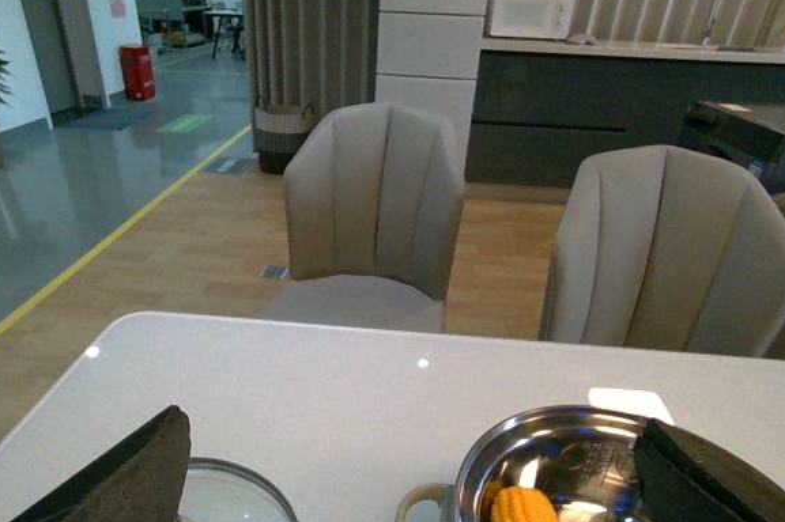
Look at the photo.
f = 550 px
1. Relative to the hand, does the pot at pixel x=572, y=451 fall on the left or right?
Right.
2. What is the remaining forward travel for the fingers to reach the pot at pixel x=572, y=451? Answer in mm. Roughly is fine.
238 millimeters.
3. Give the vertical distance between the gripper's pointing direction and the pot at pixel x=572, y=451 in the hand-mounted camera view. Answer in mm. Roughly is fine.
Down 236 millimeters.
